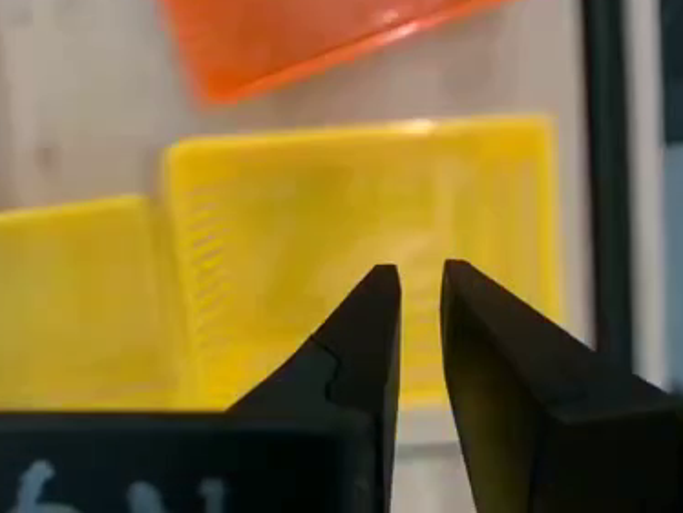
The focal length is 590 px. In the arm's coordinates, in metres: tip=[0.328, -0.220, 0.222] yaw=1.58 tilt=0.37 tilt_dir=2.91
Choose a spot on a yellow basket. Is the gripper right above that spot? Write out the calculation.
Yellow basket: at (355, 247)
Spot straight below the gripper: (348, 220)
Gap right in the picture ≈ 0.004 m
Gap up in the picture ≈ -0.014 m
Picture right, in the arm's axes = (cos(yaw), sin(yaw)) = (cos(1.58), sin(1.58)) = (-0.009, 1.000)
Picture up, in the arm's axes = (-sin(yaw), cos(yaw)) = (-1.000, -0.009)
Move = gap right · picture right + gap up · picture up = 0.004 · (-0.009, 1.000) + (-0.014) · (-1.000, -0.009) = (0.014, 0.004) m
New position = tip + move = (0.328, -0.220) + (0.014, 0.004) = (0.342, -0.216) m
Distance to move = √(0.014² + 0.004²) = 0.015 m
Lined up (within 0.02 m)? 0.015 < 0.02, so yes
